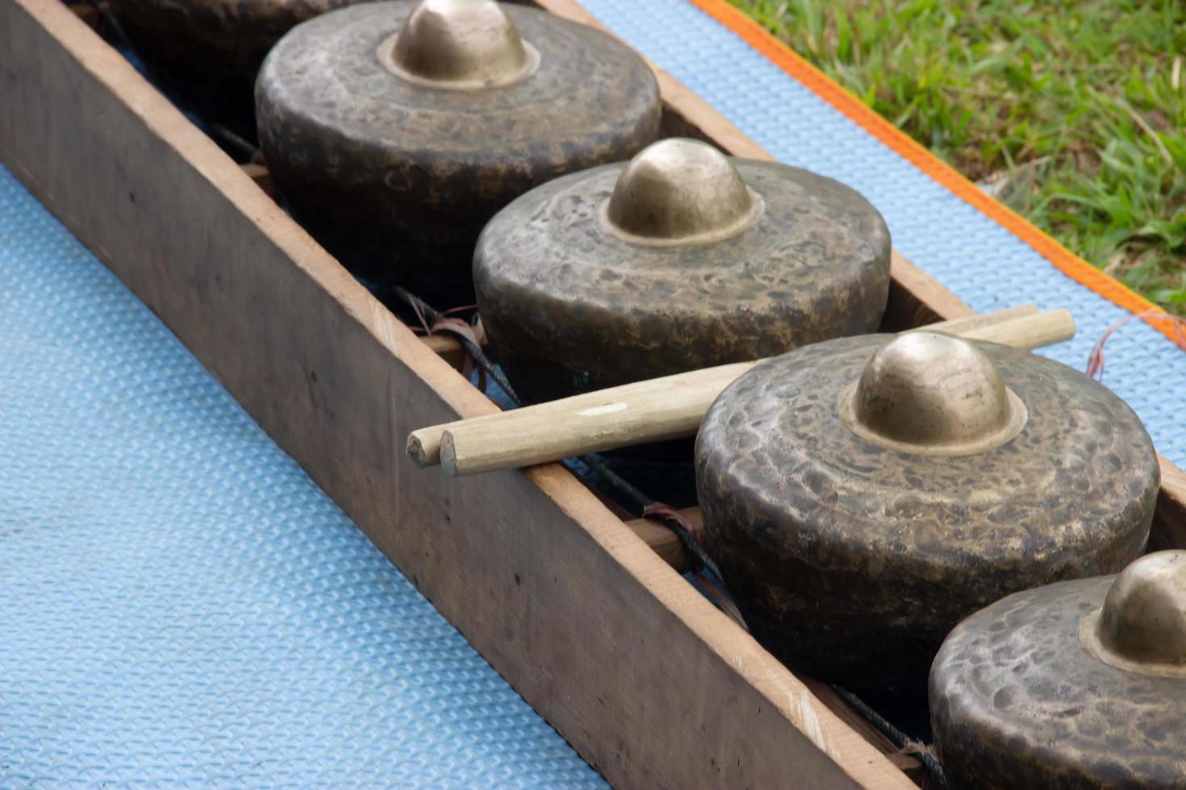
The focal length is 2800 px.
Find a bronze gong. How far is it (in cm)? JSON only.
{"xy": [910, 495], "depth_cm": 117.4}
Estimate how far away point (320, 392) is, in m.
1.446
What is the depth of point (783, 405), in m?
1.233
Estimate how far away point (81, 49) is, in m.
1.614
